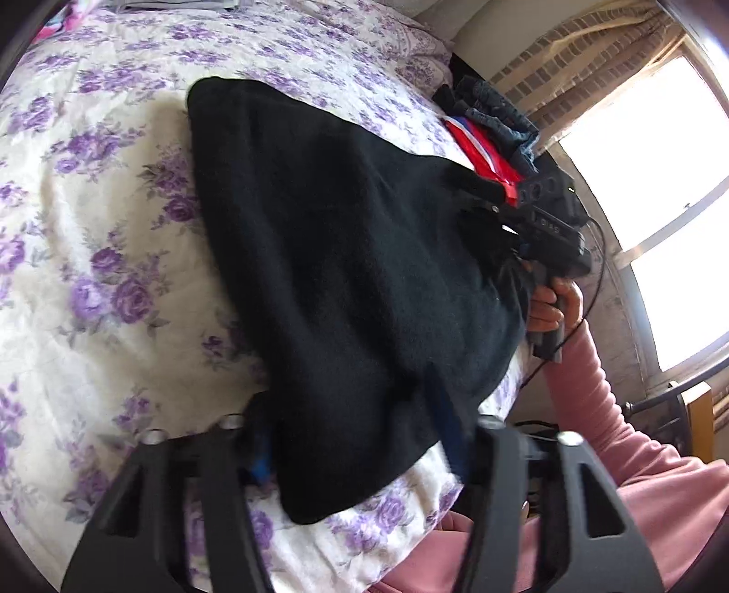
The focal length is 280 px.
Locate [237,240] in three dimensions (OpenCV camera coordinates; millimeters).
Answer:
(-50, -24, 103)

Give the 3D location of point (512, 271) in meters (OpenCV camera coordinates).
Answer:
(0.130, -0.025, 0.217)

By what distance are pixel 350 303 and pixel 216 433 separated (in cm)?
7.2

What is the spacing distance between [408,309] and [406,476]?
0.276 ft

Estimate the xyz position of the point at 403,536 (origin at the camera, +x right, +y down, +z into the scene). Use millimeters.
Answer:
(21, 120, 104)

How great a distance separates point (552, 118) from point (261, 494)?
3.311ft

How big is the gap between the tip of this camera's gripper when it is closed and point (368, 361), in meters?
0.022

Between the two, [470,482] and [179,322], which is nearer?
[470,482]

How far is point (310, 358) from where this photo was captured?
9.6 centimetres

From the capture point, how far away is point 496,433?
66mm

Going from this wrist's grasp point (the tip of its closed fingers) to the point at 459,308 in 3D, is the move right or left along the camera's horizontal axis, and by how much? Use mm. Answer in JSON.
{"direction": "right", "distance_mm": 61}

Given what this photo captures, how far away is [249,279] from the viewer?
100 millimetres

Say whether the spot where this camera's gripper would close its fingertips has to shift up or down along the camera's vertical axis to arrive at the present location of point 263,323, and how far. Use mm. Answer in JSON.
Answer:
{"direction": "up", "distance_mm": 27}

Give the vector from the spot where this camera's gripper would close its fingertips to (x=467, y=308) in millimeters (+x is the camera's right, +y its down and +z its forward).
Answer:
(68, -30, 42)

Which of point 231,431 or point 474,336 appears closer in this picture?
point 231,431

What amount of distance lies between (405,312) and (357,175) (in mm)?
75

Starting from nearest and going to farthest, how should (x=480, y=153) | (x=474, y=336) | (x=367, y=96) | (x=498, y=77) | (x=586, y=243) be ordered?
(x=474, y=336) < (x=367, y=96) < (x=480, y=153) < (x=498, y=77) < (x=586, y=243)

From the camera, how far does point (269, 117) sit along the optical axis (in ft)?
0.436

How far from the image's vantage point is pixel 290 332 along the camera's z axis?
0.315 feet

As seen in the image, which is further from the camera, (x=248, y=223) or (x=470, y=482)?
(x=248, y=223)

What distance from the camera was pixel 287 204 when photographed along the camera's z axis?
0.407ft

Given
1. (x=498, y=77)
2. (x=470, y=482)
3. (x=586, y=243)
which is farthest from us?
(x=586, y=243)

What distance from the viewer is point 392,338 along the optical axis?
0.116 meters

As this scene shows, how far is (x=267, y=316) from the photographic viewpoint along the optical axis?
0.316 ft

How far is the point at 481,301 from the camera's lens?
0.186 metres

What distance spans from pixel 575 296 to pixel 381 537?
0.930ft

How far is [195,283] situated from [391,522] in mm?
142
